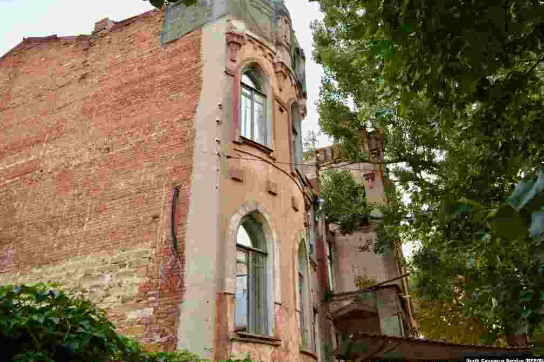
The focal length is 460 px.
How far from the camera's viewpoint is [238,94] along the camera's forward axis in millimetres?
10743

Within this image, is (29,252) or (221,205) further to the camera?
(29,252)

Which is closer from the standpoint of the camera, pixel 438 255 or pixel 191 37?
pixel 191 37

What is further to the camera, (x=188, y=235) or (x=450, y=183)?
(x=450, y=183)

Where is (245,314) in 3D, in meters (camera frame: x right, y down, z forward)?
(-0.51, 2.58, 8.95)

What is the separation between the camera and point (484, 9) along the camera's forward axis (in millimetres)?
4267

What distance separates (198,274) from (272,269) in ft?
5.76

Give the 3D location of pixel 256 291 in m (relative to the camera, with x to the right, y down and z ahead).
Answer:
(-0.31, 2.23, 9.37)

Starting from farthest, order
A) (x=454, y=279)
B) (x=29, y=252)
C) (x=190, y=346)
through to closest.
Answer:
(x=454, y=279), (x=29, y=252), (x=190, y=346)

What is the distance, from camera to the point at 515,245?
6.31 metres

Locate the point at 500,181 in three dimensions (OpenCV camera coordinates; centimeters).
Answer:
(345, 0, 702)

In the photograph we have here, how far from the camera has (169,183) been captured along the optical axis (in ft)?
32.4

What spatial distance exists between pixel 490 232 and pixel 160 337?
649cm

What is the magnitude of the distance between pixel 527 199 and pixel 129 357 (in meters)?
4.17

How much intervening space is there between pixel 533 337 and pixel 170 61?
9558 mm

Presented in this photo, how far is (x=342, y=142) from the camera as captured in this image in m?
17.5

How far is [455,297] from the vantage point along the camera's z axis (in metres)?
19.1

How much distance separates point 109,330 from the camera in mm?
4320

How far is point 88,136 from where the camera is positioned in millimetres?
11868

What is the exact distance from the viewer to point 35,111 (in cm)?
1352

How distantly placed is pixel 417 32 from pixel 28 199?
35.7 feet

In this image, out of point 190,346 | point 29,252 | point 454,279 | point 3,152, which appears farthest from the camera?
point 454,279

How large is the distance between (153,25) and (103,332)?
10048 mm
